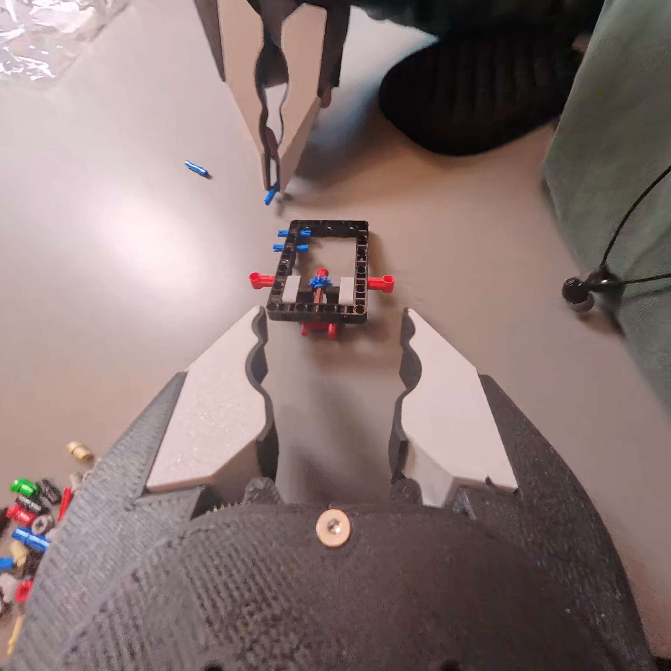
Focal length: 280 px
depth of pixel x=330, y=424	16 centimetres
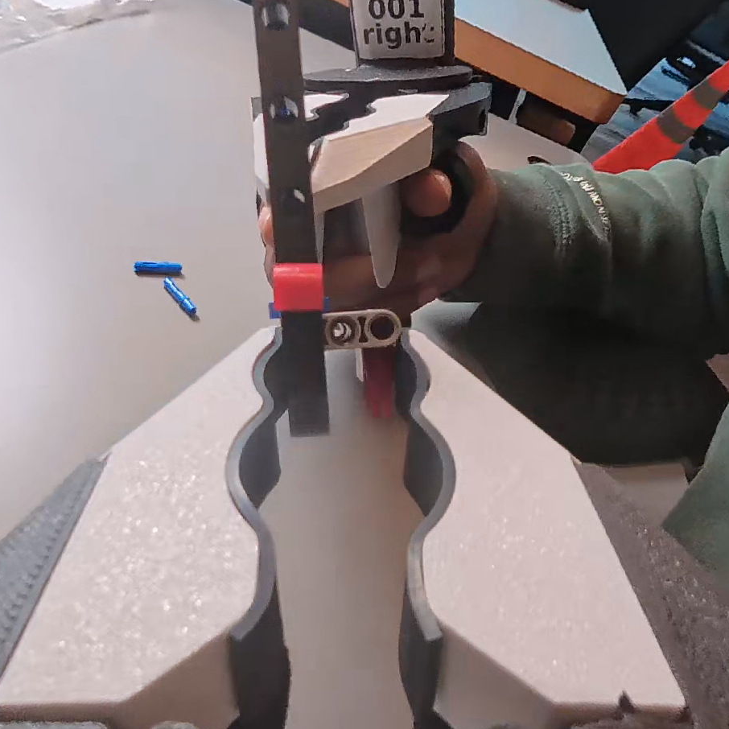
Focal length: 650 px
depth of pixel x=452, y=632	7 centimetres
